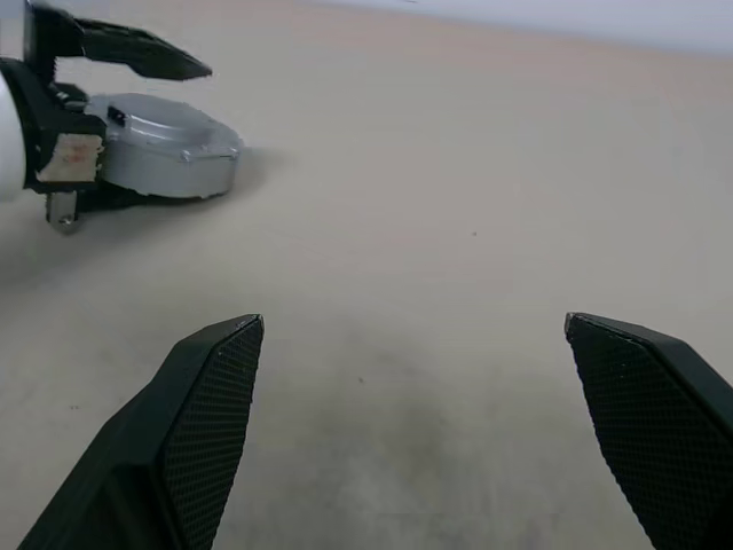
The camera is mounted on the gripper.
Query: Need depth of the round silver-grey metal motor housing seen at (165,144) from the camera. I need it in cm.
Result: 21.1
Query: Need depth of point (102,434) from the camera. I need it in cm.
Result: 6.2
Query: Need depth of point (41,183) from the camera. I need it in cm.
Result: 18.7
Query: Need depth of point (694,471) from the camera. I need it in cm.
Result: 6.5
Query: Need depth of point (196,507) from the camera. I need it in cm.
Result: 6.6
Query: Need depth of point (79,194) from the camera. I need it in cm.
Result: 24.9
